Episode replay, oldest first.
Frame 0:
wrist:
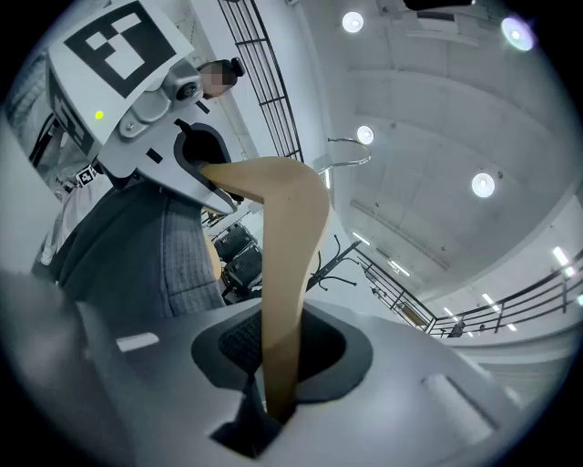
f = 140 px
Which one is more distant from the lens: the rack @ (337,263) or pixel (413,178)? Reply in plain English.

Pixel (413,178) lies farther out.

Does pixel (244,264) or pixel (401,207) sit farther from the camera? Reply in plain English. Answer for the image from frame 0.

The more distant is pixel (401,207).

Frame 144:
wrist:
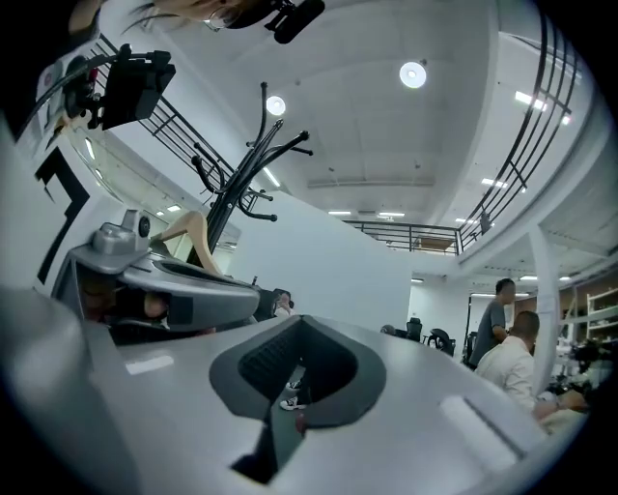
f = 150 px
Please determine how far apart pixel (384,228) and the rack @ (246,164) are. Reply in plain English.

~14.5 ft

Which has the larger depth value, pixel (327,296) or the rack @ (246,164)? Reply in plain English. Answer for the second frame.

Pixel (327,296) is more distant.

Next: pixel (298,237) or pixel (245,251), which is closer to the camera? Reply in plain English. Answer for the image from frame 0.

That would be pixel (298,237).

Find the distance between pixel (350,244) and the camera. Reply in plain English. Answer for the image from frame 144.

About 8.0 ft.

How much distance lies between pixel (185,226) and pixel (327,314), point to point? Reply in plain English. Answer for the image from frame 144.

Close to 7.0 ft.

